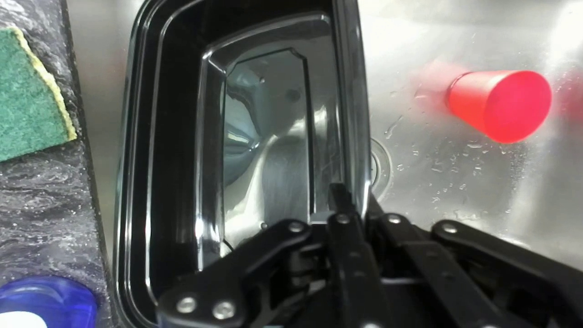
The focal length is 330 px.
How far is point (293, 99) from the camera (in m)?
0.222
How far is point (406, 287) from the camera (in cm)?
9.4
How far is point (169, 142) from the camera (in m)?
0.215
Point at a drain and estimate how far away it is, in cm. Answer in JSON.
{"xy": [379, 155], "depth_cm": 42.9}
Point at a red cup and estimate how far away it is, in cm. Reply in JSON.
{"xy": [498, 99], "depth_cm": 34.4}
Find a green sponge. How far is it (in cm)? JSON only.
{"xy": [37, 128], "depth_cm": 23.9}
